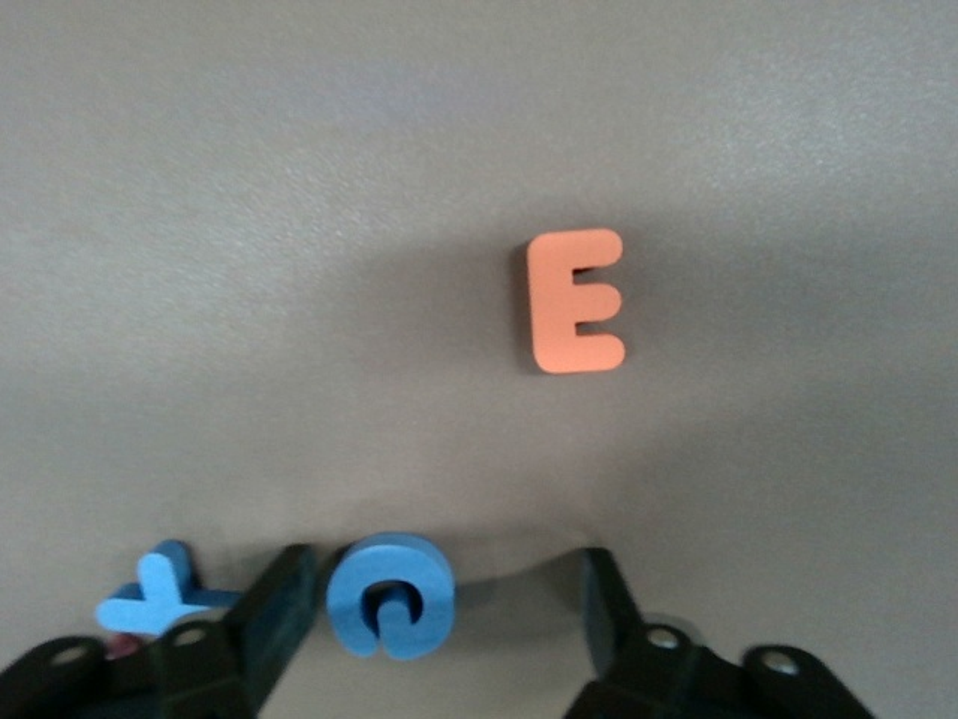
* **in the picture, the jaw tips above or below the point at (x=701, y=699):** above
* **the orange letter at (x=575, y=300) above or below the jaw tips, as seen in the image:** above
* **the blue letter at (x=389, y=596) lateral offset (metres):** left: 0.013
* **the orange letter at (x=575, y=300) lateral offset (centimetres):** right: 3.1
